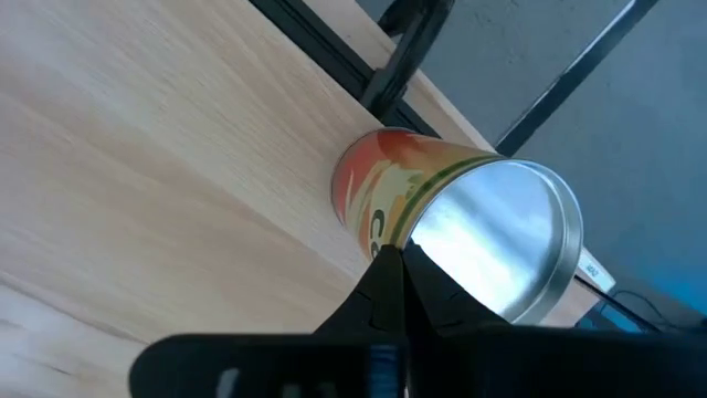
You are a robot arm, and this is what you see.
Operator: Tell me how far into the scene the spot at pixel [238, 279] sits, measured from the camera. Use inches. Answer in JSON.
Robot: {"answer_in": 9}
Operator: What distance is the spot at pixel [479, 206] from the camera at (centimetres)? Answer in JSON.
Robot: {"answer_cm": 14}
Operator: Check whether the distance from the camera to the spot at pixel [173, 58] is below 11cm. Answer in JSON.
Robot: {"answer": false}
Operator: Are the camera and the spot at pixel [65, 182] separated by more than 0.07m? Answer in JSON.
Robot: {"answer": true}
